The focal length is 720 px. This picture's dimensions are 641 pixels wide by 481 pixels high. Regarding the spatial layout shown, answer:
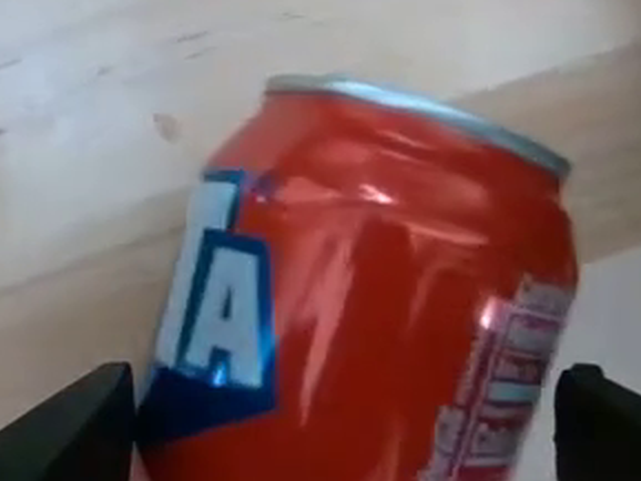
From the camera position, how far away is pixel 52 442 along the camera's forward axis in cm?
7.3

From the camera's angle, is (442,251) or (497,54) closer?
(442,251)

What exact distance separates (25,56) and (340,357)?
94 millimetres

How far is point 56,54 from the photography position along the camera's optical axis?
0.139 metres

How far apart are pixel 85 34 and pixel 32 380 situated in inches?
2.77

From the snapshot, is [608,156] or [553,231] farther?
[608,156]

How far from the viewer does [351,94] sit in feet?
0.307

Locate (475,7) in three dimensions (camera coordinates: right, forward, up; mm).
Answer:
(30, 142, 45)

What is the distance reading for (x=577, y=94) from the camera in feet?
0.473

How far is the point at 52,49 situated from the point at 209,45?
0.031m

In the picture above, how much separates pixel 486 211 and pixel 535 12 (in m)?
0.069

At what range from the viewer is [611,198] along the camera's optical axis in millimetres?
147

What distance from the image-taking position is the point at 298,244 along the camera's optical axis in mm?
89

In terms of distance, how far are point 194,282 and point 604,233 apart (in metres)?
0.091

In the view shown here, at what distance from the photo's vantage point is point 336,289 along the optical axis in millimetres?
88

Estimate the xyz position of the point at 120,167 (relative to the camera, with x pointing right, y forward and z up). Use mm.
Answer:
(-40, 141, 14)

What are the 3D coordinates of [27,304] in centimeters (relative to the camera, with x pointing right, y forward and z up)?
(-6.0, 14.3, -1.3)

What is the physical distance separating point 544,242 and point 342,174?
2.8 centimetres

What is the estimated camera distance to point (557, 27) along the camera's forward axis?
143 millimetres

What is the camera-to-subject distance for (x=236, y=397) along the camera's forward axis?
0.090 m
